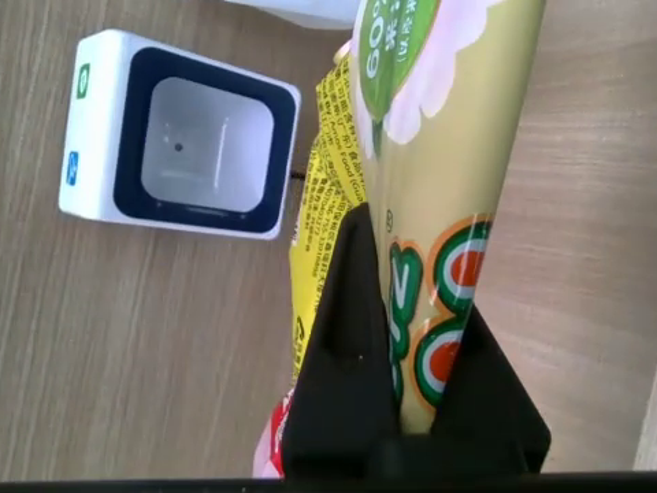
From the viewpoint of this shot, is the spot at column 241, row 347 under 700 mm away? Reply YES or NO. YES
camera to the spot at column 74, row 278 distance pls The spot at column 74, row 278 sits about 274 mm away.
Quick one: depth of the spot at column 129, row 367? Roughly 302 mm.
